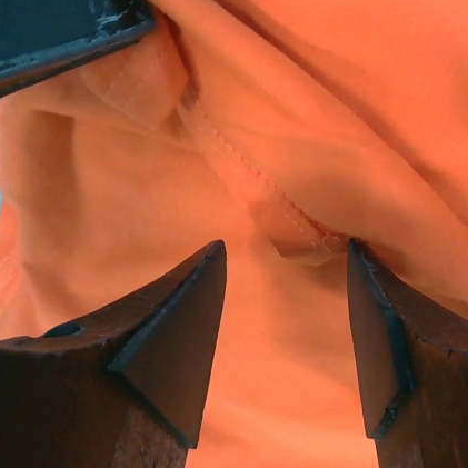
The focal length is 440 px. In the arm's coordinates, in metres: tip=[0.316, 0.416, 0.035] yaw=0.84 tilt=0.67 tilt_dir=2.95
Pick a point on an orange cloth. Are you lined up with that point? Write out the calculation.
Orange cloth: at (436, 107)
Going straight down, the gripper lands at: (288, 250)
Offset right in the picture ≈ 0.044 m
Offset up in the picture ≈ 0.049 m
Picture right, in the arm's axes = (cos(yaw), sin(yaw)) = (cos(0.84), sin(0.84)) = (0.667, 0.745)
Picture up, in the arm's axes = (-sin(yaw), cos(yaw)) = (-0.745, 0.667)
Move = offset right × picture right + offset up × picture up = 0.044 × (0.667, 0.745) + 0.049 × (-0.745, 0.667) = (-0.007, 0.065) m
Target = tip + move = (0.316, 0.416) + (-0.007, 0.065) = (0.309, 0.481) m
Length of the move = √((-0.007)² + 0.065²) = 0.065 m
Lined up (within 0.02 m)? 0.065 ≥ 0.02, so no
